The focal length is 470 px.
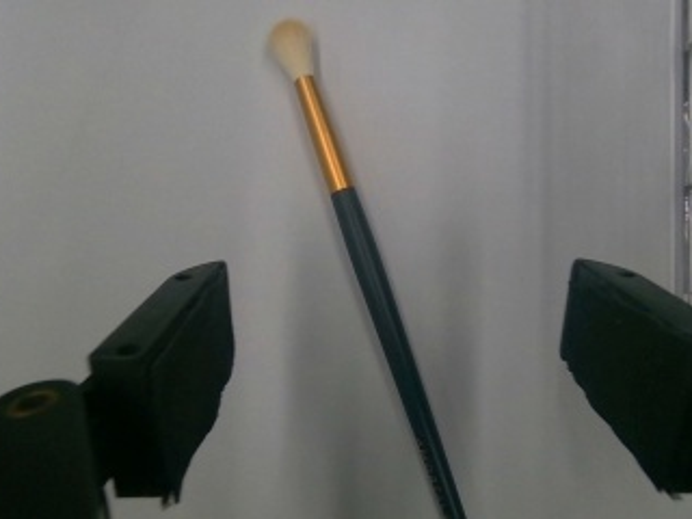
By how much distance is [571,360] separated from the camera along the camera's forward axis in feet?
0.304

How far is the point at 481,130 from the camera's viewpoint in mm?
140

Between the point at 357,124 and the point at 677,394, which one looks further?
the point at 357,124

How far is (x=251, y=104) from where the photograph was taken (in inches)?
5.65

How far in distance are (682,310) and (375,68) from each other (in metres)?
0.107

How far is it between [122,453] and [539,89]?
0.460ft

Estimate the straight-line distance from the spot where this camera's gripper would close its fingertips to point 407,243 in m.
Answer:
0.029

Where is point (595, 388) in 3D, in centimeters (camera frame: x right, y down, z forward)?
(4.6, 2.4, 8.5)

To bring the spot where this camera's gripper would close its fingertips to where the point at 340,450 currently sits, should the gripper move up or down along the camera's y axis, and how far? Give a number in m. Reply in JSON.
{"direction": "down", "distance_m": 0.048}

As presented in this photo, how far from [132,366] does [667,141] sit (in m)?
0.153

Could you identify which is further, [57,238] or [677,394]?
[57,238]

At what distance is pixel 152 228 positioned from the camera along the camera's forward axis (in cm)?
14.2

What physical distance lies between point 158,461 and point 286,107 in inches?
4.24

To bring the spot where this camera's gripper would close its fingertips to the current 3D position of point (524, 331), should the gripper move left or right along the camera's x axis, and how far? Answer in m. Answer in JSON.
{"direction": "right", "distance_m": 0.040}

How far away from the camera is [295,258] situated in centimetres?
13.9

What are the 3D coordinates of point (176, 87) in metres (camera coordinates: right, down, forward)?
(-0.052, -0.053, 0.145)

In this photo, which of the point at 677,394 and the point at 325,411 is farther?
the point at 325,411

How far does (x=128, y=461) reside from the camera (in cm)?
6.5

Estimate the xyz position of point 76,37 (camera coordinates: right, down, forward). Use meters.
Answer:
(-0.084, -0.069, 0.148)

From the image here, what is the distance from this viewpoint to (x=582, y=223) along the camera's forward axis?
136 millimetres

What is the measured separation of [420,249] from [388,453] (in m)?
0.059

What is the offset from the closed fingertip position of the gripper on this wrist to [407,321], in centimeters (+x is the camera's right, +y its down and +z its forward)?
(0.7, 1.1, 2.4)

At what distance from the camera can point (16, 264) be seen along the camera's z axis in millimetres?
143

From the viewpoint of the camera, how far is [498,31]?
0.142 meters
